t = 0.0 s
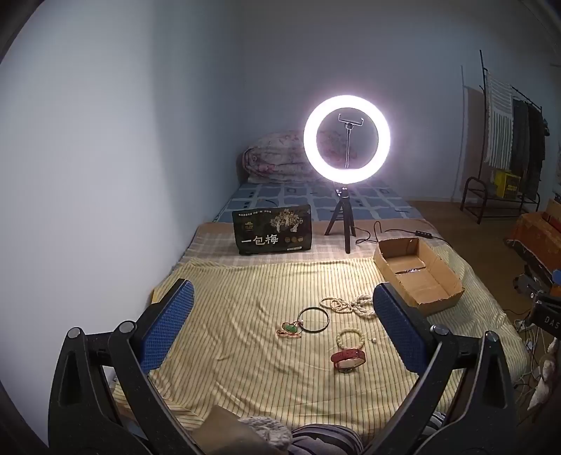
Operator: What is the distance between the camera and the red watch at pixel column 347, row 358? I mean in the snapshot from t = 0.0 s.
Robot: 29.7 cm
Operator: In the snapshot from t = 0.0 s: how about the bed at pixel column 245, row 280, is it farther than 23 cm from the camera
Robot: yes
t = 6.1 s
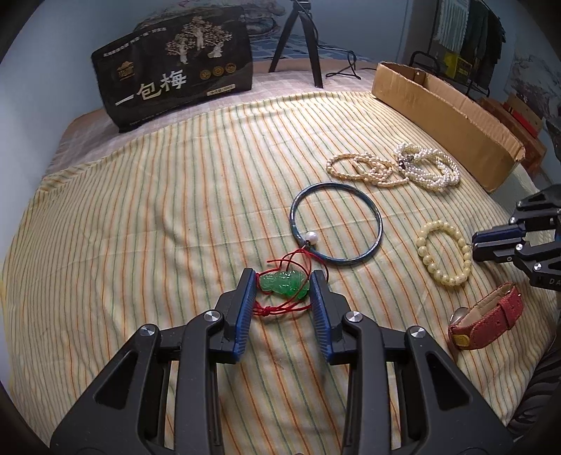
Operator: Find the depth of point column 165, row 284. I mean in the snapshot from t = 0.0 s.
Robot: 51.8 cm
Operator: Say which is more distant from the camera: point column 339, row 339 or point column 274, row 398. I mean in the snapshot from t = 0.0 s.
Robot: point column 339, row 339
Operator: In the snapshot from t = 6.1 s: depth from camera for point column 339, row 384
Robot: 9.2 cm
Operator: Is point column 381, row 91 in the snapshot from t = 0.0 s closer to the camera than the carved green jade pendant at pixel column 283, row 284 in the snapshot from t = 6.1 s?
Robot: no
